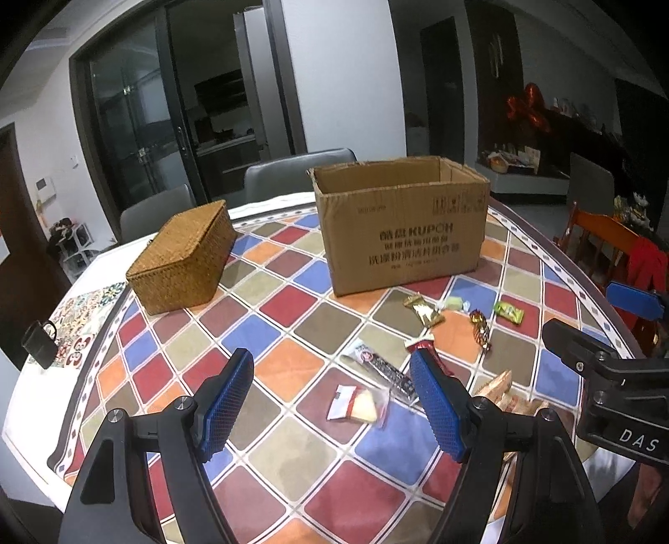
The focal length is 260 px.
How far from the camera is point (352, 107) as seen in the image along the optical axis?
119.0 centimetres

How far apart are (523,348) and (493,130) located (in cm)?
269.6

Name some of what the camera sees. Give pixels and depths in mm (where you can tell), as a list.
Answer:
- white packet [356, 406]: 229 mm
- open cardboard box [402, 234]: 311 mm
- gold packet [423, 311]: 316 mm
- black mug [40, 343]
- closed wicker basket [184, 260]: 346 mm
- long dark bar [383, 368]: 252 mm

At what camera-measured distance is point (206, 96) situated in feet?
8.201

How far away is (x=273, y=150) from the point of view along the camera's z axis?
1471 mm

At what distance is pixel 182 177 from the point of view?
4.647 feet

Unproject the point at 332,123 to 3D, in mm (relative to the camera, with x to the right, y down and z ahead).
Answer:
(6, -899, 1241)

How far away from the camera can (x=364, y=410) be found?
8.90 inches

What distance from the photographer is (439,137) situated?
2.822 meters

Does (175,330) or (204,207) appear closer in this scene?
(175,330)

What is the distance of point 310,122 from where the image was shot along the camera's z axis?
1225 millimetres

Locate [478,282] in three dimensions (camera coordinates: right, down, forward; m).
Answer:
(0.227, -0.003, 0.351)

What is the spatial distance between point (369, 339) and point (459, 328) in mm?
116

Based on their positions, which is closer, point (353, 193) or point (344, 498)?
point (344, 498)

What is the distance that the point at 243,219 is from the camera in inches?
26.06

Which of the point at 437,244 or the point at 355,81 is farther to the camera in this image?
the point at 355,81

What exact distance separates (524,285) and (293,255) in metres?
0.411

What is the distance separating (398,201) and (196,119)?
12.810 feet
